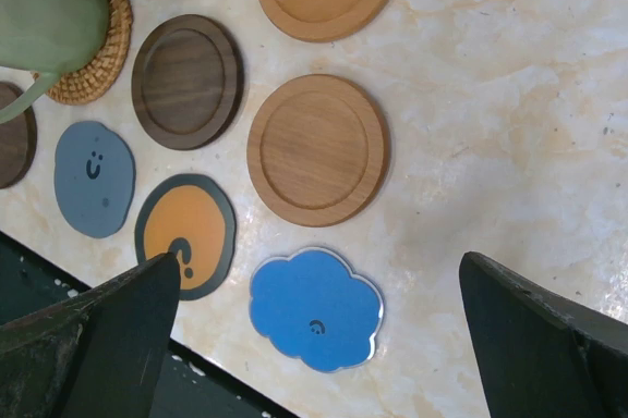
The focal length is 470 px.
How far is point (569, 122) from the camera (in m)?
0.23
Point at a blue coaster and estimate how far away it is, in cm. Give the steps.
Position in the image: (316, 304)
Edge pixels: (262, 264), (371, 355)
Size in pixels = √((371 − 262)² + (355 − 264)²) = 142 px
Actual size ≈ 8.7 cm
Depth = focal length × actual size ÷ size in pixels = 470 × 8.7 ÷ 142 = 28.8 cm
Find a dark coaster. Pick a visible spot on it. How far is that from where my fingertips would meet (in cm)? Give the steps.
Where the fingertips would meet: pixel (319, 261), depth ≈ 14.9 cm
Dark coaster: pixel (188, 73), depth ≈ 31.3 cm
Ahead = object depth − fingertip depth = 31.3 − 14.9 = 16.4 cm
Right of the fingertips ≈ -9.2 cm
Down from the fingertips ≈ -10.2 cm
Distance = √(ahead² + right² + down²) = √(16.4² + (-9.2)² + (-10.2)²) = 21.4 cm
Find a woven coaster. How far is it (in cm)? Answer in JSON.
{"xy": [82, 86], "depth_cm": 34.8}
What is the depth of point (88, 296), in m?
0.10
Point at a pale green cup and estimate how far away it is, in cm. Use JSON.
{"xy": [2, 1], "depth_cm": 26.2}
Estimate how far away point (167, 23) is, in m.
0.32
